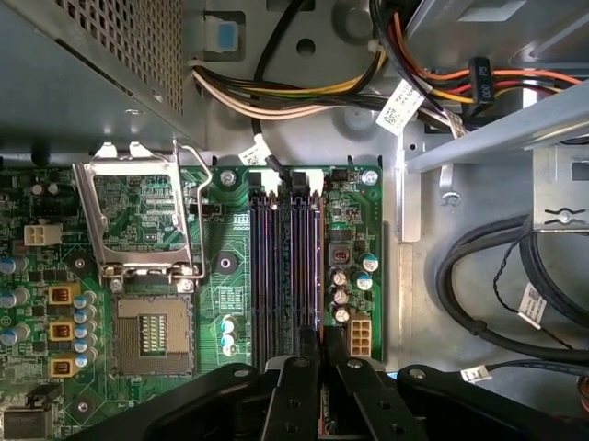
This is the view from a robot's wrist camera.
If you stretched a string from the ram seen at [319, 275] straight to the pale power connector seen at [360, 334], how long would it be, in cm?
around 3.6 cm
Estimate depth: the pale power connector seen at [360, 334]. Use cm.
around 17.7 cm
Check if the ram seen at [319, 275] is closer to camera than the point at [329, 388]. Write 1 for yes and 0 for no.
0
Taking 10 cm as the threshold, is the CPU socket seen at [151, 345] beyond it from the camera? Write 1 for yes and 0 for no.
1
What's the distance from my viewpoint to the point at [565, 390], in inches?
around 7.9 in
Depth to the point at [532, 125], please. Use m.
around 0.089 m
